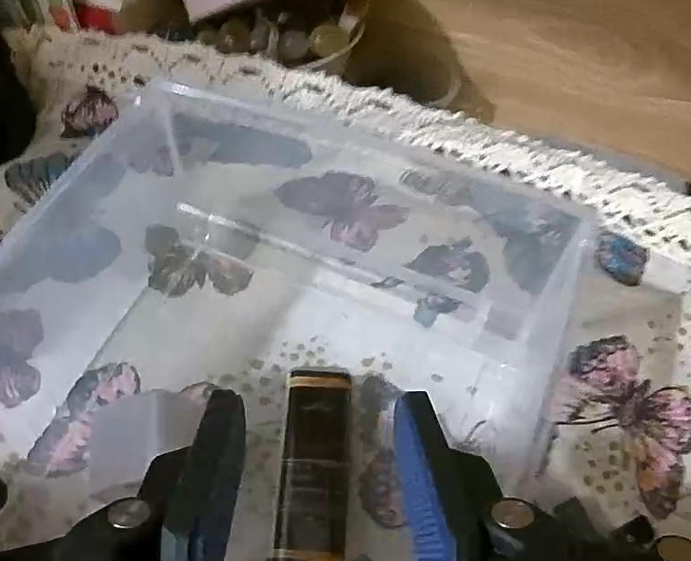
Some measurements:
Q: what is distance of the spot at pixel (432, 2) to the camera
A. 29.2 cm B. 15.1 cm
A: A
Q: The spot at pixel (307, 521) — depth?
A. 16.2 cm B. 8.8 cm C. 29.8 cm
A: A
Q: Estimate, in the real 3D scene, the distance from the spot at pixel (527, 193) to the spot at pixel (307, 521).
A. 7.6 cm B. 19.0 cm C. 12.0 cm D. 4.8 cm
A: C
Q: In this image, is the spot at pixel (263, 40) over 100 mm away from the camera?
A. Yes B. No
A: A
